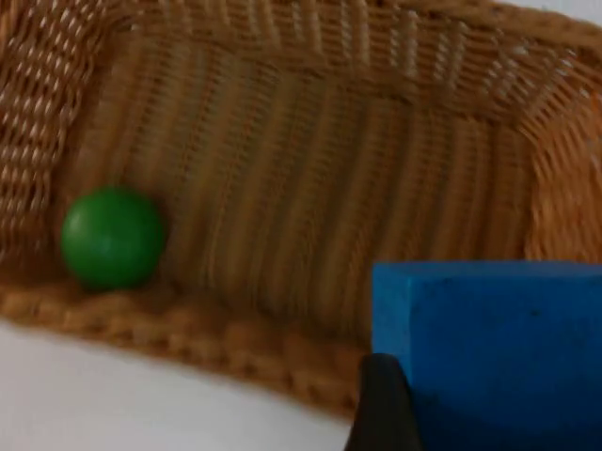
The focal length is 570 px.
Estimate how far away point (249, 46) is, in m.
0.294
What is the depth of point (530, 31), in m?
0.247
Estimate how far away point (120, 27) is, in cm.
29.7
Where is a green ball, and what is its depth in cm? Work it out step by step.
Location: (113, 237)
Edge pixels: (113, 187), (113, 289)
Apparent span = 289 − 187 = 102 px
Actual span ≈ 4.3 cm
Depth = focal length × actual span ÷ apparent span = 570 × 4.3 ÷ 102 = 24.0 cm
